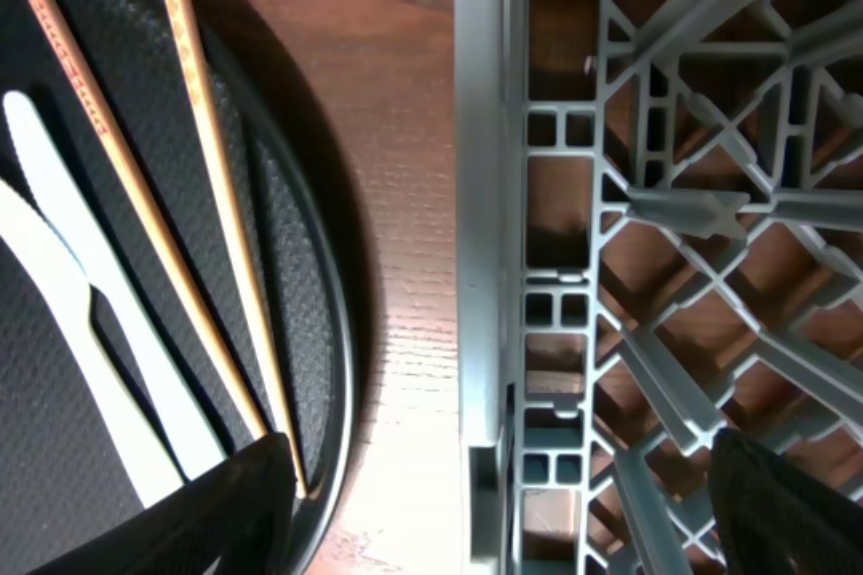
> Which way must you shift to be aligned with the wooden chopstick at <58, 37>: left or right?
[a] left [b] right
a
> Along the line the hand is pointing, how far ahead of the fingertips does the wooden chopstick at <58, 37> lie?
[a] 267 mm [b] 143 mm
b
